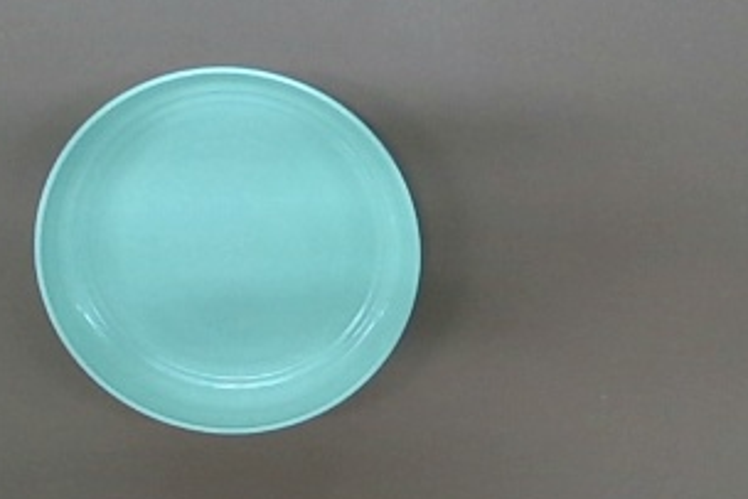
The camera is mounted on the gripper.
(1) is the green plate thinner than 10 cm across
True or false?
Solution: false
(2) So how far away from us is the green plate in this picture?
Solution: 51.1 cm
